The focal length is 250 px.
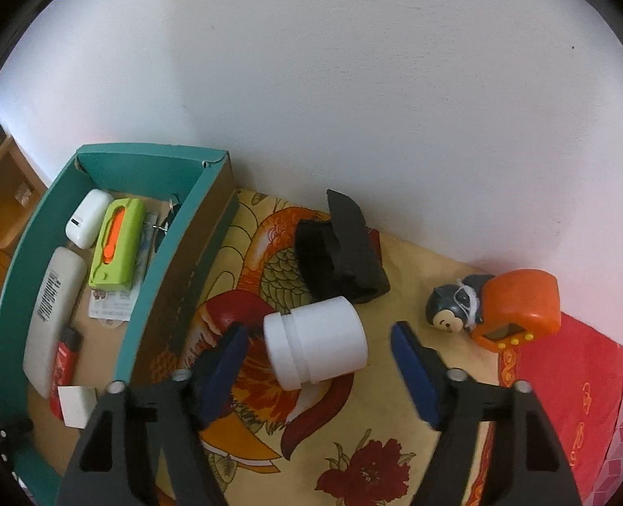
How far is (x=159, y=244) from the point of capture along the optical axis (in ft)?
0.51

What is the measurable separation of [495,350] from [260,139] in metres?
0.21

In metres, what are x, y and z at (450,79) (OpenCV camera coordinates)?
(0.059, -0.076, 0.076)

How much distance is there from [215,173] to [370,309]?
0.405 feet

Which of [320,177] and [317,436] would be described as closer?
[317,436]

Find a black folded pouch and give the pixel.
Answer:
[341,251]

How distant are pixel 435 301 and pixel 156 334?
149 millimetres

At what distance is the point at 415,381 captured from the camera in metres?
0.08

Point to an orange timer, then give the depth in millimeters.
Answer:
[519, 308], 97 millimeters

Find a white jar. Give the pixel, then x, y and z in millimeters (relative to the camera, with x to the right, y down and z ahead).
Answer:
(317,344), at (3, 40, 105)

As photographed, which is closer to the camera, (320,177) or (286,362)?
(286,362)

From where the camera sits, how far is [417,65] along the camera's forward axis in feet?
0.25

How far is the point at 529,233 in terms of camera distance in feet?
0.39

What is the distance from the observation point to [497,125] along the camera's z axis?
0.08 meters

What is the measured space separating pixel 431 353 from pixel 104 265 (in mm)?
196

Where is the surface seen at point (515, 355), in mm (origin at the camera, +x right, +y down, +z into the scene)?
(163, 80, 136)

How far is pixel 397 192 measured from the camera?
0.474 feet

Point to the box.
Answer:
[172, 279]

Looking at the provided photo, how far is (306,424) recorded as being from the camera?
0.385ft

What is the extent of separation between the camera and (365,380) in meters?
0.13

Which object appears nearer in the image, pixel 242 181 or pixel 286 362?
pixel 286 362
